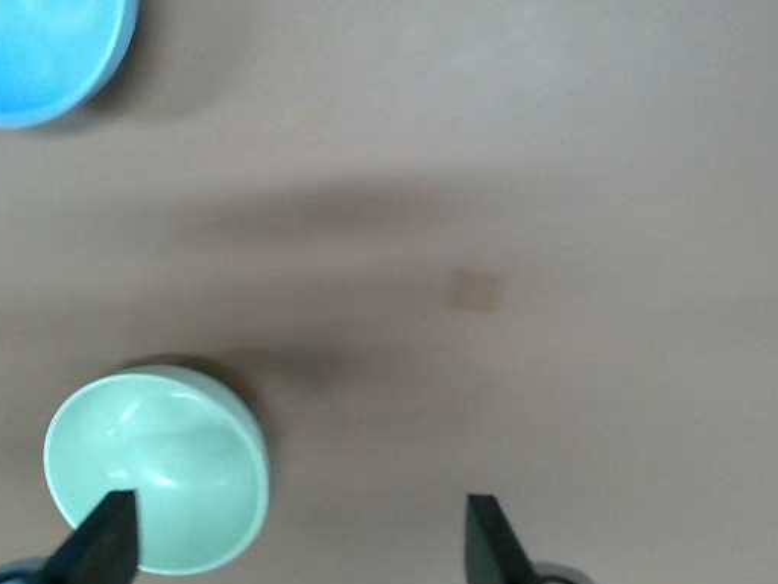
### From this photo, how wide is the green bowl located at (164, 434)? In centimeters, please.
12.8

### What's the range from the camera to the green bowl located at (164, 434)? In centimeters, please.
36.6

